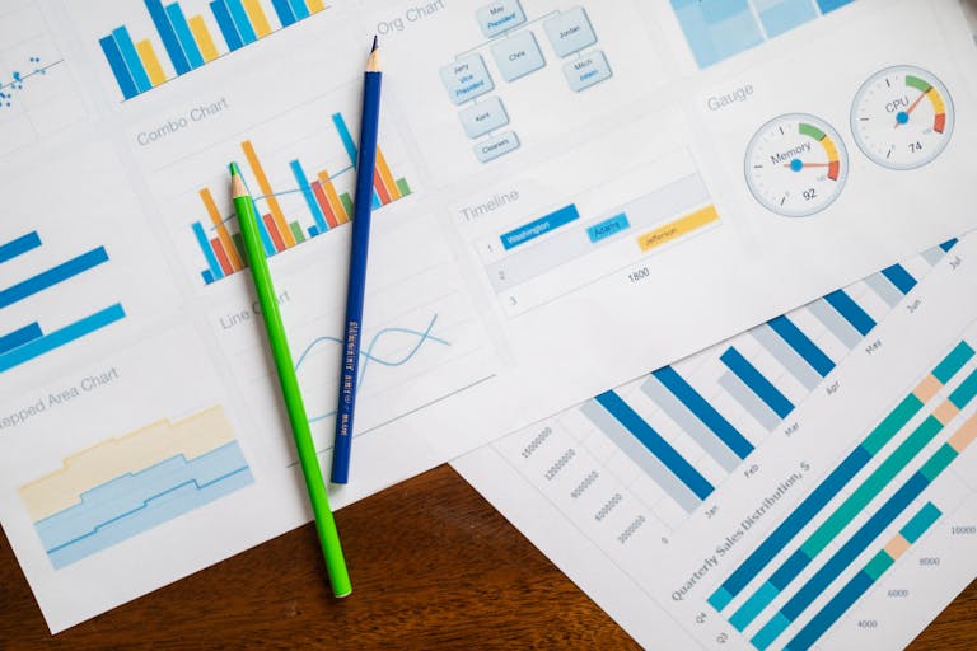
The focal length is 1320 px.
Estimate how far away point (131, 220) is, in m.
0.522
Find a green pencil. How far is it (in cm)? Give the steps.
Location: (291, 388)
Opposite edges: (234, 163), (345, 594)
Span in the image = sqrt((345 - 234)**2 + (594 - 163)**2) = 445 px
True span ~ 17.3 cm
Distance from the camera = focal length * true span / span in the image = 1320 * 17.3 / 445 = 51.3 cm
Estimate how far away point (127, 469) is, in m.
0.526
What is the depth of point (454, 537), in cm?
52.6
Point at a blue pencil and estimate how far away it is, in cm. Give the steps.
Location: (355, 270)
Opposite edges: (340, 479), (374, 37)
Span in the image = sqrt((374 - 340)**2 + (479 - 37)**2) = 443 px
True span ~ 17.3 cm
Distance from the camera = focal length * true span / span in the image = 1320 * 17.3 / 443 = 51.5 cm
